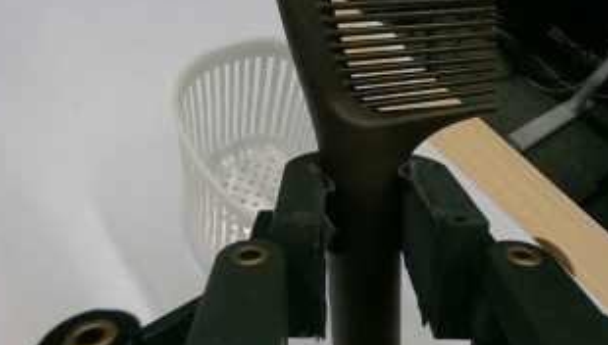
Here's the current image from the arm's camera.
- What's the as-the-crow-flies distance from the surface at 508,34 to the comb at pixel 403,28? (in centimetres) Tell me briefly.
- Around 174.2 cm, point to point.
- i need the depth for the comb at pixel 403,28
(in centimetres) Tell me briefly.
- The comb at pixel 403,28 sits about 7.6 cm away.
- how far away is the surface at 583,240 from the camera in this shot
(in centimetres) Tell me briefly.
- I'd estimate 35.7 cm.
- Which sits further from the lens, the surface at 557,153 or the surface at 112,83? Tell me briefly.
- The surface at 557,153, I'd say.
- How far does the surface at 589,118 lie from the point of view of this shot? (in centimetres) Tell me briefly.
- Close to 147.0 cm.
